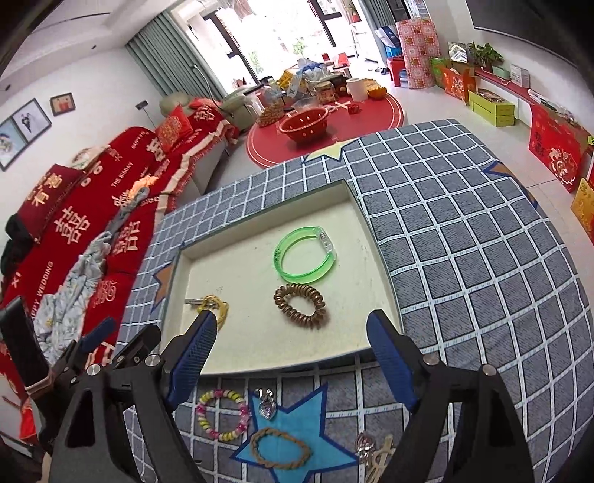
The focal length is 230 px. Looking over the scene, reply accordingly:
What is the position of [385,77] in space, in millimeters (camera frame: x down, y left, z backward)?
(-2280, -1226, -2098)

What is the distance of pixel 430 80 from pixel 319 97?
1750 mm

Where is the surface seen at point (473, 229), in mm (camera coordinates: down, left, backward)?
(-28, -208, -198)

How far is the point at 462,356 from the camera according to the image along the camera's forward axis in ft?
0.467

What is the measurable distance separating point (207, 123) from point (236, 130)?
0.420m

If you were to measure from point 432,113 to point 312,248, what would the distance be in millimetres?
1819

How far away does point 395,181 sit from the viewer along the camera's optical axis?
11.37 inches

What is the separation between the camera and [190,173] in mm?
1368

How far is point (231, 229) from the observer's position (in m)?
0.335

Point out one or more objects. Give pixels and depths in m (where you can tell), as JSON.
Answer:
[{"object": "small pendant", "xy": [267, 407], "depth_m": 0.187}, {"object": "shallow cream tray", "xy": [386, 275], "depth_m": 0.195}, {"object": "green bangle", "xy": [304, 260]}, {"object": "braided tan band", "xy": [278, 452]}, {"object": "pastel bead bracelet", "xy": [222, 414]}, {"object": "charm", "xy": [215, 306], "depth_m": 0.284}]

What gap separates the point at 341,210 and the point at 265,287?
0.142 meters

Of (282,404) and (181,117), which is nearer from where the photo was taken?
(282,404)

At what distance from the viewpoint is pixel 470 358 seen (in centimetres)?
13.6

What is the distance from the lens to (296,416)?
175 millimetres

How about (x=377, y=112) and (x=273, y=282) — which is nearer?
(x=273, y=282)

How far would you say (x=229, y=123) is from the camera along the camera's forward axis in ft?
6.535

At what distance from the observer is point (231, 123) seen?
2106 millimetres

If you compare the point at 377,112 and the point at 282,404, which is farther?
the point at 377,112
